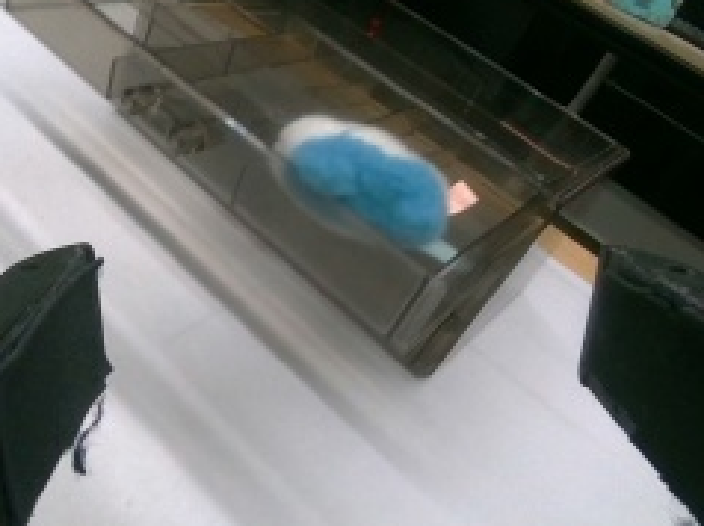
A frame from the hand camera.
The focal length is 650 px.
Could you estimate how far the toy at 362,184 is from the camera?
19.8 cm
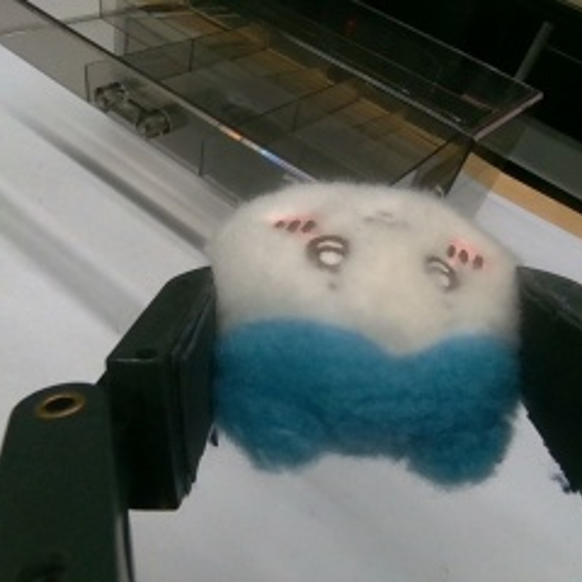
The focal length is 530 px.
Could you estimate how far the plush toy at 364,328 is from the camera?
7.4 cm
